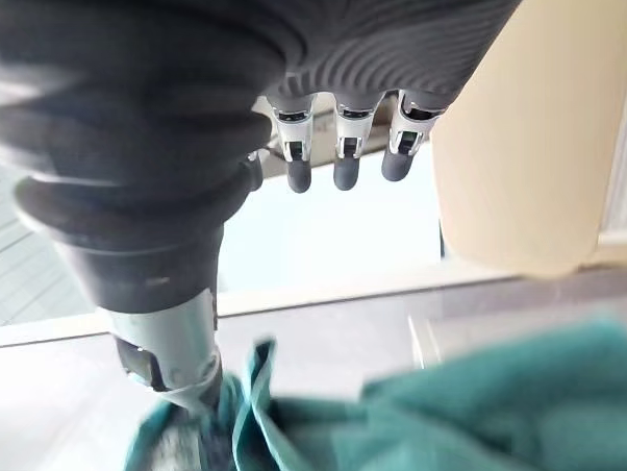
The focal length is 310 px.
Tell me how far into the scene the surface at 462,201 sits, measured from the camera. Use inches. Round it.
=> 17 inches
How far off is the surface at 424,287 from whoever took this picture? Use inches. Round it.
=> 26 inches
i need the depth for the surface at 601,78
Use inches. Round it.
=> 13 inches
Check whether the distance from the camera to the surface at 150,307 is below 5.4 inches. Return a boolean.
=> True
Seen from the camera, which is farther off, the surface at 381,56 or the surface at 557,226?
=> The surface at 557,226
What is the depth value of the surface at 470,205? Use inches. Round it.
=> 17 inches
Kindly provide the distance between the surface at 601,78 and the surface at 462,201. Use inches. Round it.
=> 7 inches
